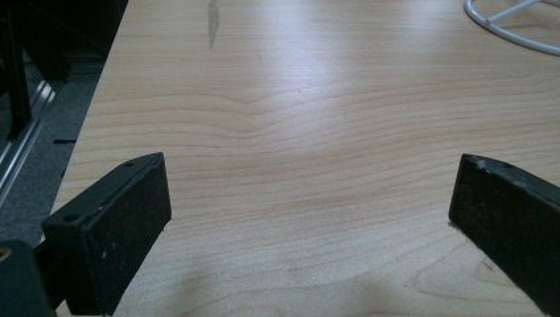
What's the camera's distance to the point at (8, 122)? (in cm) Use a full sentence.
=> The point at (8, 122) has a depth from the camera of 118 cm.
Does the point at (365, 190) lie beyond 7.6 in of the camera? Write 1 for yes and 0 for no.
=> 0
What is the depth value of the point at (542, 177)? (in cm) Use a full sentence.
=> The point at (542, 177) lies at roughly 16 cm from the camera.
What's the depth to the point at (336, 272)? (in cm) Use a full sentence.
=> Seen from the camera, the point at (336, 272) lies at a depth of 12 cm.
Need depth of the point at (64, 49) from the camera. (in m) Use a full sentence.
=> The point at (64, 49) sits 1.28 m from the camera.
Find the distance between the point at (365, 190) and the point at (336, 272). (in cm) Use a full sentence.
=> Taking depth into account, the point at (365, 190) and the point at (336, 272) are 4 cm apart.
